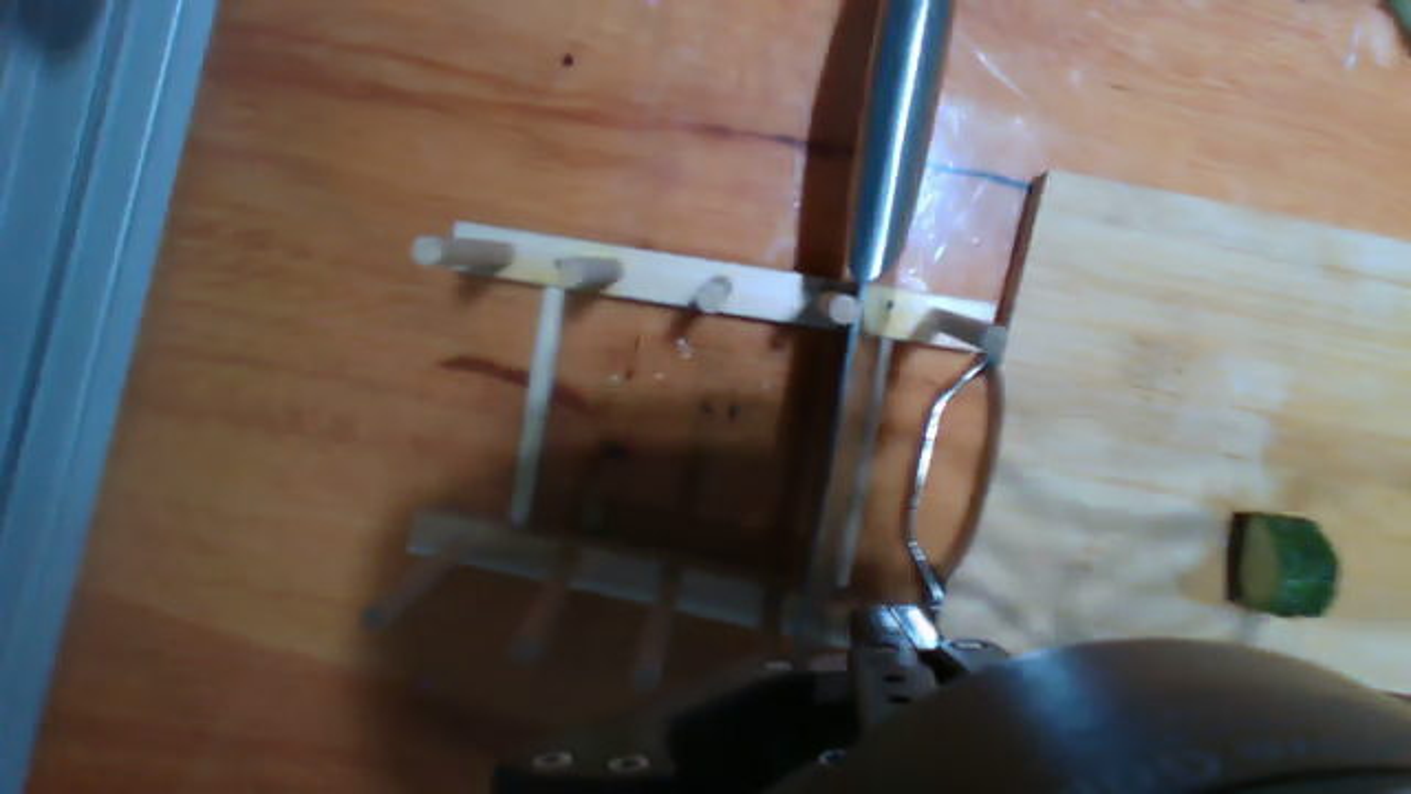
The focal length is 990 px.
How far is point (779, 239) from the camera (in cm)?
39.9
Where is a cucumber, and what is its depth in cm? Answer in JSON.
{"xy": [1284, 561], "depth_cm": 36.2}
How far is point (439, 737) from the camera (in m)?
0.428
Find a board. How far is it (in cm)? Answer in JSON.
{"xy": [1193, 378], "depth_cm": 38.6}
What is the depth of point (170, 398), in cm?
41.5
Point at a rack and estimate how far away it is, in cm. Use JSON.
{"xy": [644, 279], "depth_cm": 38.7}
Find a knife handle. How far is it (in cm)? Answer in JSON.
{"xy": [902, 133], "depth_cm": 29.6}
